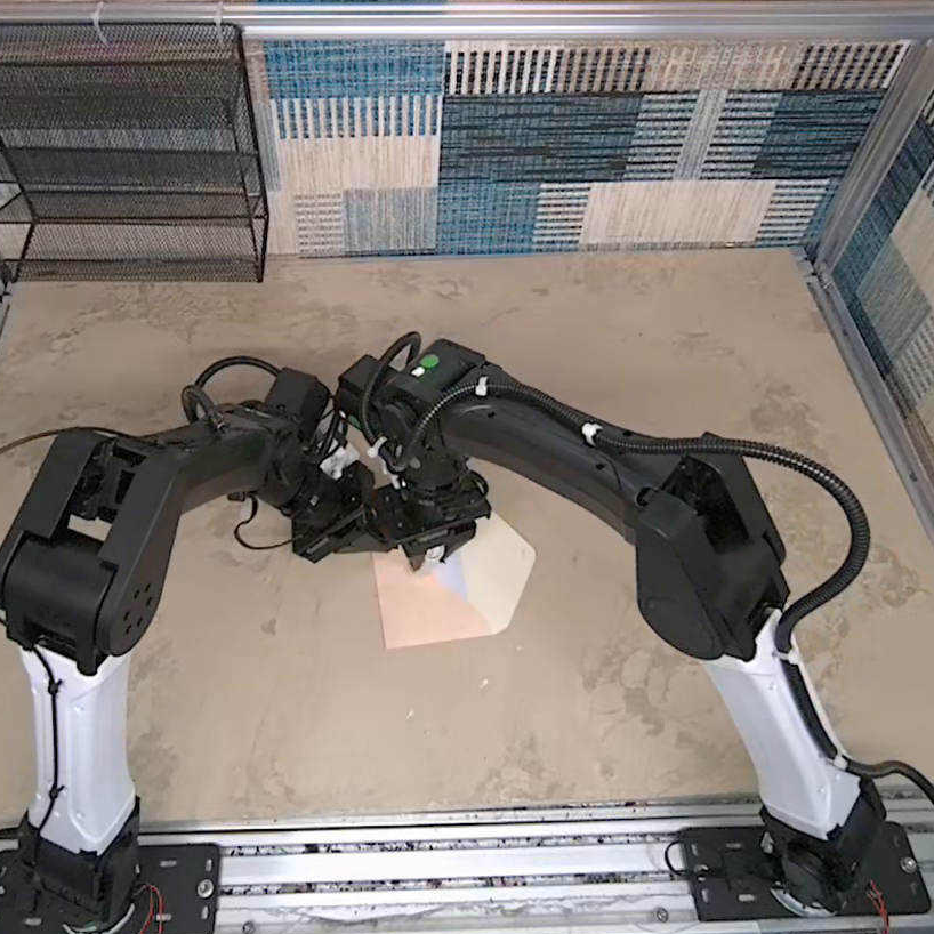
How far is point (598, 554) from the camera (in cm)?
94.5
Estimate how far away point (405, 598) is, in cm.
91.6
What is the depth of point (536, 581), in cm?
92.4
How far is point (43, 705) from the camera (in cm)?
57.6
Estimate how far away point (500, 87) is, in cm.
106.2
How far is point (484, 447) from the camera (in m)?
0.641
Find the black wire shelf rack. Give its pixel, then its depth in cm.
(85, 150), 111.4 cm
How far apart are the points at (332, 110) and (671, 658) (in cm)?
73.4
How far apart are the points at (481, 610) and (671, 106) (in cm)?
66.1
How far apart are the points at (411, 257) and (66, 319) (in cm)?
48.7
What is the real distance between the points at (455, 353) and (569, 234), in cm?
61.0
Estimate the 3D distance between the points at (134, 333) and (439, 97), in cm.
50.3
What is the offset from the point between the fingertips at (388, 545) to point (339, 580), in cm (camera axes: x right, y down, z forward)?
-5.3, 3.5, -1.3
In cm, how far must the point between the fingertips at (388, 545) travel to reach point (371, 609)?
7.1
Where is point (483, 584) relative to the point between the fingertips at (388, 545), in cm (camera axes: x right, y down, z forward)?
10.1, 3.6, -2.2
